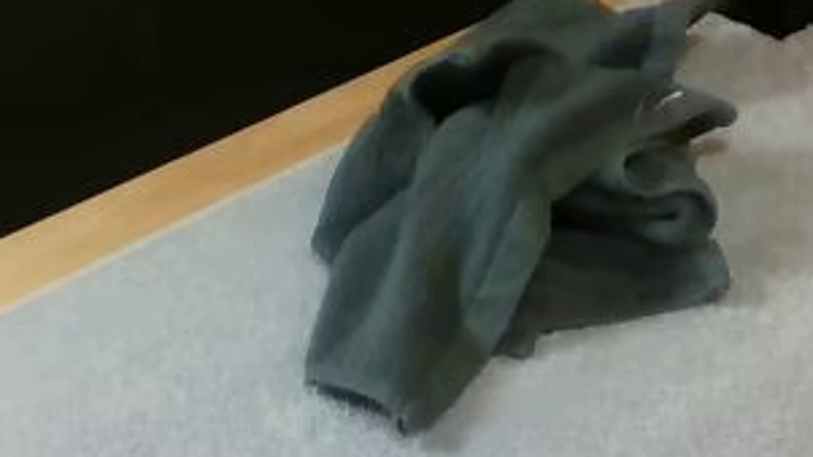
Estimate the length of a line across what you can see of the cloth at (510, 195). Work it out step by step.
Actual span: about 19.0 cm
Endpoints: (330, 275), (726, 100)
Span in the image = sqrt((726 - 330)^2 + (275 - 100)^2) = 433 px
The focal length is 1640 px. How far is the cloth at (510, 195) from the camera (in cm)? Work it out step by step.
Distance = focal length * actual span / span in the image = 1640 * 19.0 / 433 = 72.0 cm
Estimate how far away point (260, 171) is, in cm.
77.4
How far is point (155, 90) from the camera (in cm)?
122.1
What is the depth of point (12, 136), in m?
1.16
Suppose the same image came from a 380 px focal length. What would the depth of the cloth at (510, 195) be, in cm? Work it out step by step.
Distance = focal length * actual span / span in the image = 380 * 19.0 / 433 = 16.7 cm
